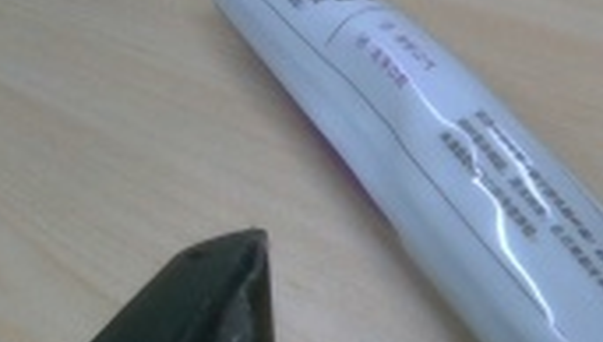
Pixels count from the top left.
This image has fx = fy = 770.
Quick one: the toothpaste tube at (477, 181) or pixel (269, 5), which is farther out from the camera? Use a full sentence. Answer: For pixel (269, 5) versus the toothpaste tube at (477, 181), the deeper object is pixel (269, 5).
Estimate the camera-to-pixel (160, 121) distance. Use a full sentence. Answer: The range from the camera to pixel (160, 121) is 22.0 centimeters.
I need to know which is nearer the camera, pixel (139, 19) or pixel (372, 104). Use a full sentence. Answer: The nearer to the camera, of pixel (139, 19) and pixel (372, 104), is pixel (372, 104).
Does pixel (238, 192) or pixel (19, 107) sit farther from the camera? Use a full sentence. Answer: Measured from the camera, the farther of pixel (238, 192) and pixel (19, 107) is pixel (19, 107).
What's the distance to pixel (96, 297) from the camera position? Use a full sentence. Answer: Seen from the camera, pixel (96, 297) lies at a depth of 18.5 centimeters.
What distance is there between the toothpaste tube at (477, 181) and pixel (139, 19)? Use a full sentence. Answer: Measured point to point, the toothpaste tube at (477, 181) and pixel (139, 19) are 15.2 centimeters apart.
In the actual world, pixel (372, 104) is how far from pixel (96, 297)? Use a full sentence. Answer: The 3D distance between pixel (372, 104) and pixel (96, 297) comes to 7.9 centimeters.
